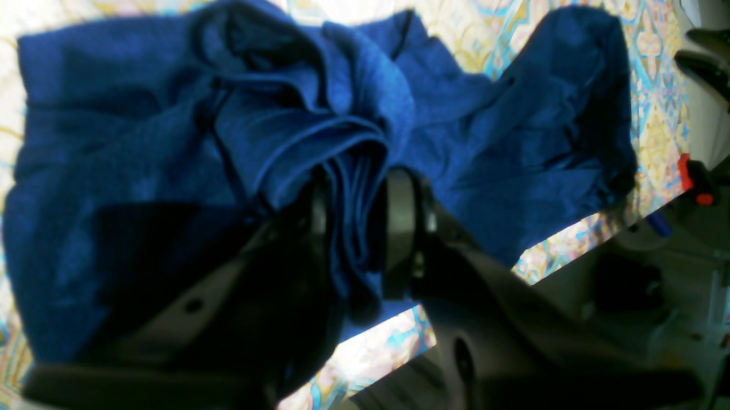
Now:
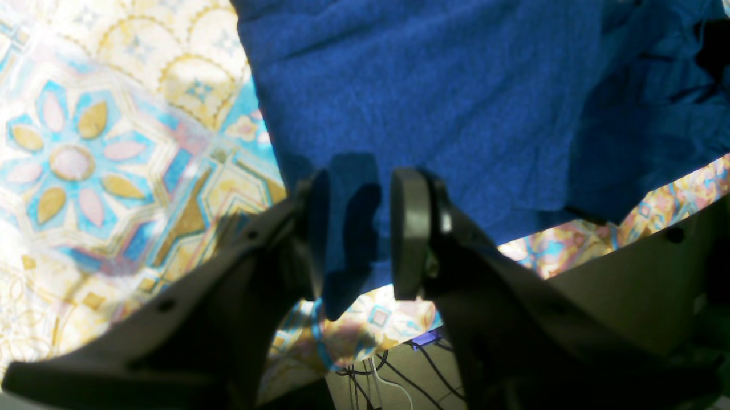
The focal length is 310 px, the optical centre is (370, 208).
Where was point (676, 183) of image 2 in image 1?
[550, 240]
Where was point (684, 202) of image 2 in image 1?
[557, 256]
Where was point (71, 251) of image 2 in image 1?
out of view
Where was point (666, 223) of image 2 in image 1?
[541, 276]
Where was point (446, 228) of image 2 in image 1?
on the gripper
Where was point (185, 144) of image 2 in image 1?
out of view
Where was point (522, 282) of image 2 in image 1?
on the gripper
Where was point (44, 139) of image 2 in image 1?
out of view
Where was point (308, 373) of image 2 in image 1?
out of view
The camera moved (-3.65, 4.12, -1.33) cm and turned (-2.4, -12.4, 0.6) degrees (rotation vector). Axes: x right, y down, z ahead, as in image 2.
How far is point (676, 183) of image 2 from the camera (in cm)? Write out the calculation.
In image 1: (550, 240)
Lens distortion: small
With the camera's turn undone = (550, 240) rotated by (2.4, 12.4, -0.6) degrees = (654, 229)
Parallax in y = 229 - 183 = 46 px
Pixels from centre = 229 - 208 = 21 px
Depth = (focal length * move down - pixels from centre * move ahead) / parallax = (310 * 4.12 - 21 * (-1.33)) / 46 = (1277.2 - (-27.93)) / 46 = 1305.13 / 46 = 28.4 cm
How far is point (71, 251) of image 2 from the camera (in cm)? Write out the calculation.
In image 1: out of view, so can't triangulate
Depth ~ 14.7 cm
